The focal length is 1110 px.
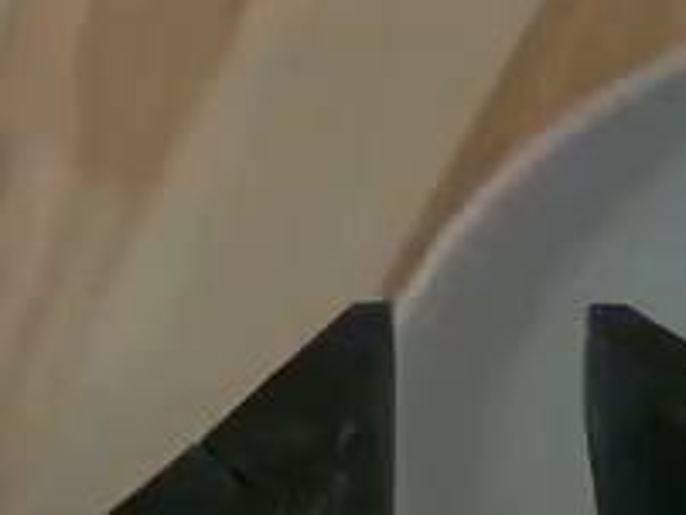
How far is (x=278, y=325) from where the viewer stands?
0.691 feet

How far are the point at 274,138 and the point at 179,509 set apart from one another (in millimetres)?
134

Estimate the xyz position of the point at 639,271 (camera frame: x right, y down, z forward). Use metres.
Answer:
(0.055, 0.002, 0.203)

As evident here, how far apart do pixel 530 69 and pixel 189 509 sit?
0.139 m

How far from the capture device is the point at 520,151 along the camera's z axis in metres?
0.195

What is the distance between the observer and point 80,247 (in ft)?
0.672

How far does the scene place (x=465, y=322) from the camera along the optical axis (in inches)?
7.97

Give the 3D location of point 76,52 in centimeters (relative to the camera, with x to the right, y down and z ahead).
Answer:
(-4.6, -3.6, 19.1)

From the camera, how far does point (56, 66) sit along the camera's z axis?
192 mm

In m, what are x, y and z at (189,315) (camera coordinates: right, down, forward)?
(-0.028, 0.010, 0.210)

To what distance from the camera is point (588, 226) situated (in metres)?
0.200

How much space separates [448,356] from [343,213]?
0.033m

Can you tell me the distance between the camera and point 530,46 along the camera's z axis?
190 millimetres

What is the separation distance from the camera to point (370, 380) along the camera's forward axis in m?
0.088

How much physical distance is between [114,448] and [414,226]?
2.90 inches

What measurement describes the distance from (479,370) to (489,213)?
3.0 centimetres

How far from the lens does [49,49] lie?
19.1 centimetres

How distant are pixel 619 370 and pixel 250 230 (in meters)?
0.119
